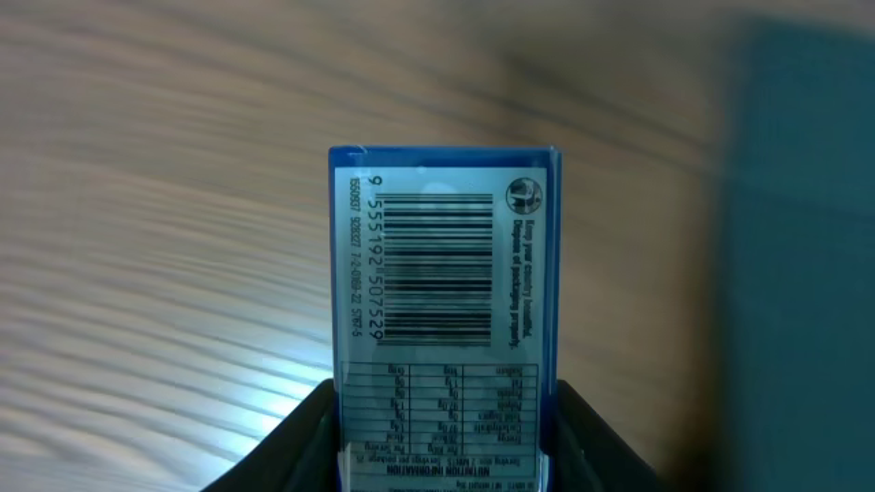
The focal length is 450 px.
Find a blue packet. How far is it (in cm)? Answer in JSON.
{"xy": [445, 212], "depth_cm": 7.6}
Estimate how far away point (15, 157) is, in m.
0.207
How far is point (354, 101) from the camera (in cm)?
20.5
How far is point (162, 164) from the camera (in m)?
0.207
